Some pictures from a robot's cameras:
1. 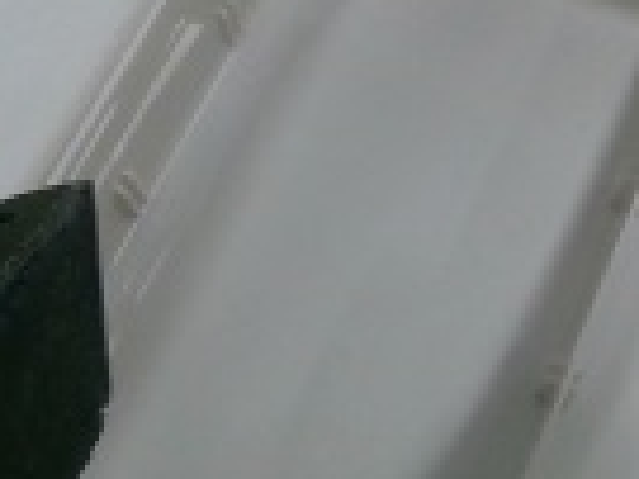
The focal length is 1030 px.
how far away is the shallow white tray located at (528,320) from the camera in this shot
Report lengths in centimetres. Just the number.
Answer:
18.0
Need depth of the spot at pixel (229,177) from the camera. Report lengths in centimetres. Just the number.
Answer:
19.0
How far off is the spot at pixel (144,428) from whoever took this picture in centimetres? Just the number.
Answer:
17.8
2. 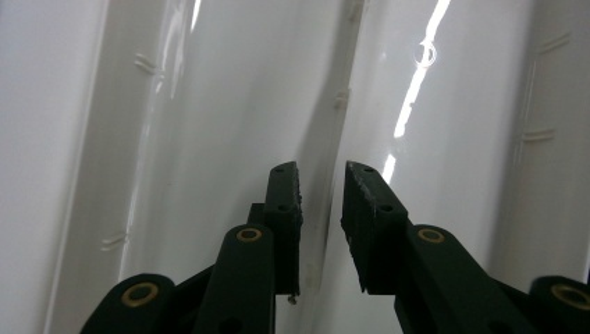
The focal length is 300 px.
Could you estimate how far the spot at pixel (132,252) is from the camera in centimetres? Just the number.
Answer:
12.7
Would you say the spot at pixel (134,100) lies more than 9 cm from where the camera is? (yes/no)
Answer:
yes
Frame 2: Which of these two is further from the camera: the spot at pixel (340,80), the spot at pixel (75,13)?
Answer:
spot at pixel (340,80)
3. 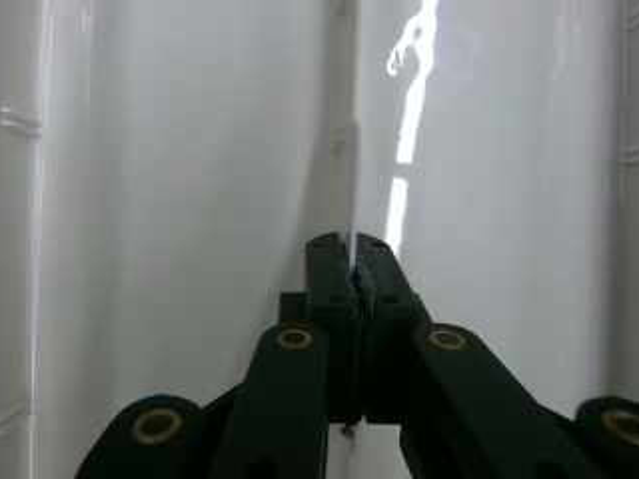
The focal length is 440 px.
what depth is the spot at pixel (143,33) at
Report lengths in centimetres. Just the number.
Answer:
16.3
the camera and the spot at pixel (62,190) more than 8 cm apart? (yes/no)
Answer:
yes
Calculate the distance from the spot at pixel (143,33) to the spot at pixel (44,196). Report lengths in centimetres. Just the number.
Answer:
7.2
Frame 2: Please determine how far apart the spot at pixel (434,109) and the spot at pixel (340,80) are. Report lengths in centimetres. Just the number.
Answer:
4.3
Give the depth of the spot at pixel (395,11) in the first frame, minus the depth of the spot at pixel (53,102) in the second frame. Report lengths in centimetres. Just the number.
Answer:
10.0
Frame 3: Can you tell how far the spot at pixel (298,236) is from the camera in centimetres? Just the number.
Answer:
17.0
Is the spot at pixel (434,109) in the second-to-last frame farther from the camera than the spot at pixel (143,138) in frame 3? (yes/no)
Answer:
no
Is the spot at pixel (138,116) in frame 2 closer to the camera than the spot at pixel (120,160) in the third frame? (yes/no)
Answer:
yes
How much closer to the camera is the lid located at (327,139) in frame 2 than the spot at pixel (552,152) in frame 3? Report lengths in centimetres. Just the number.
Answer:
4.6
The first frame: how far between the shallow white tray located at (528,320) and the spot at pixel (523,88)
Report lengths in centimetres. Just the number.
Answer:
4.5
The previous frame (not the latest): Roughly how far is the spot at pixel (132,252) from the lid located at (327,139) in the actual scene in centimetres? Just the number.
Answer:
9.5
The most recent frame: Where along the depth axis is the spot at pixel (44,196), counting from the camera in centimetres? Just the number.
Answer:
15.2
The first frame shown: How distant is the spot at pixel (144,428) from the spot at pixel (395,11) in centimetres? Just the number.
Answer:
9.1
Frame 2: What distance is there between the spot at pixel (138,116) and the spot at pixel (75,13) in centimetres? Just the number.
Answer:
3.9
